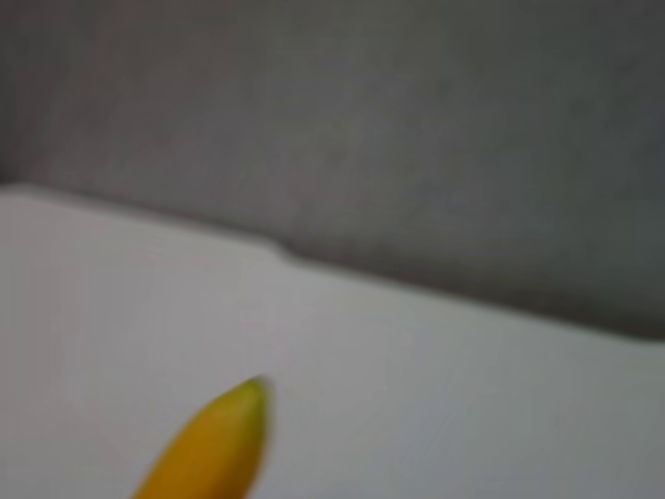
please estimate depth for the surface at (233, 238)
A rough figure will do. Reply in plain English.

The z-distance from the camera to the surface at (233, 238) is 68 centimetres.

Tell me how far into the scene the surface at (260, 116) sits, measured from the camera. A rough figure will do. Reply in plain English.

Relative to the camera, the surface at (260, 116) sits at a depth of 58 centimetres.

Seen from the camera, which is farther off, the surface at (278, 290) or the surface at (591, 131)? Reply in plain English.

Of the pair the surface at (278, 290) and the surface at (591, 131), the one farther out is the surface at (278, 290).

